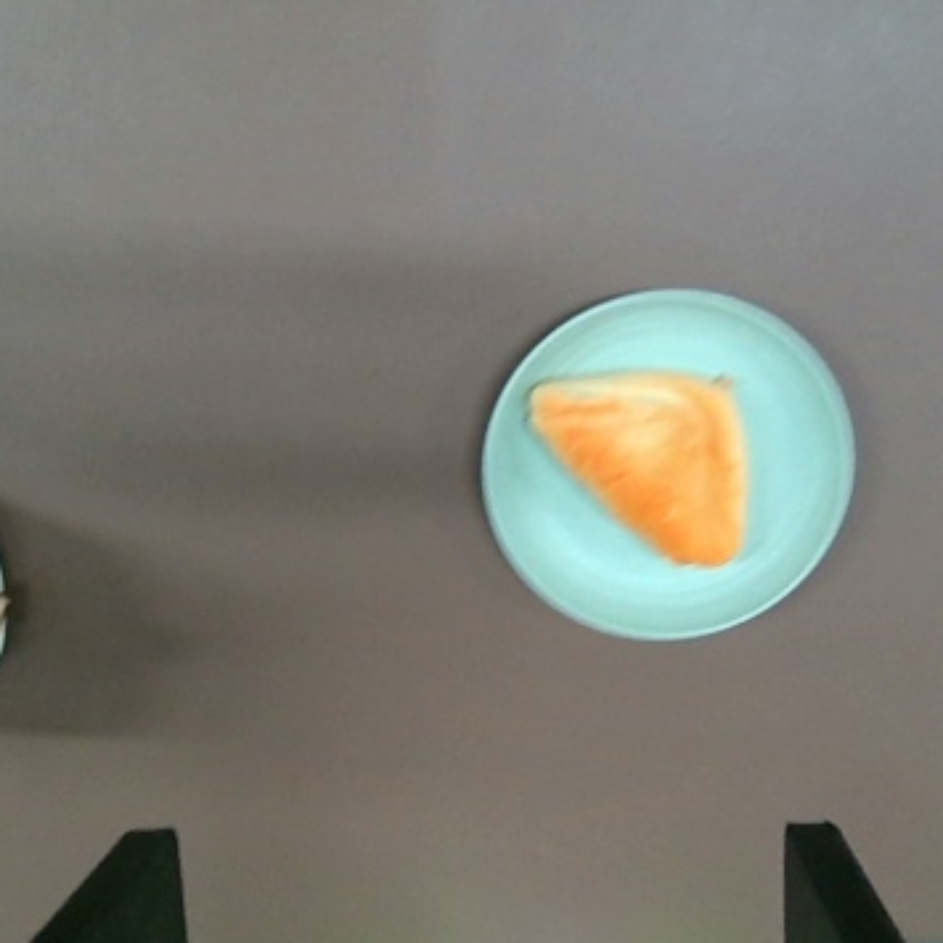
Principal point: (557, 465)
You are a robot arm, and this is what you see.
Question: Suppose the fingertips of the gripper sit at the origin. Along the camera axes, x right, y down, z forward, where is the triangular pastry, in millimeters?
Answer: (62, -68, 393)

